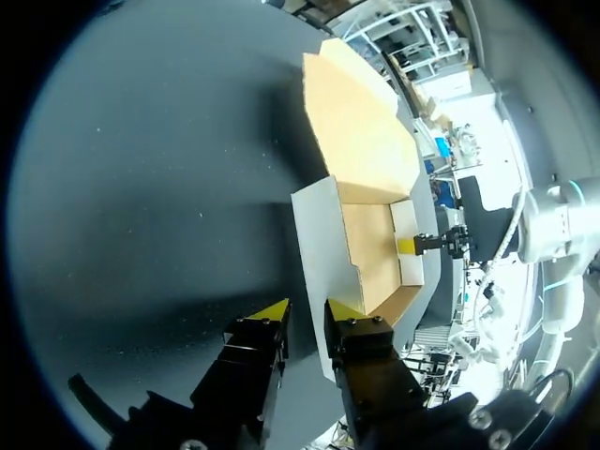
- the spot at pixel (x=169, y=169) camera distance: 0.097 m
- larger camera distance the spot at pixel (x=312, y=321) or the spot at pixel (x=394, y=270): the spot at pixel (x=394, y=270)
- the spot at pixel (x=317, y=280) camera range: 0.129 m
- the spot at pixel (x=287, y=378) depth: 0.134 m
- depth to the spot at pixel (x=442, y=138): 1.369 m
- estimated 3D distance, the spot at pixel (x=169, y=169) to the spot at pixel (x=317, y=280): 0.122 m
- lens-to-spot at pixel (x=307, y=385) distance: 0.145 m
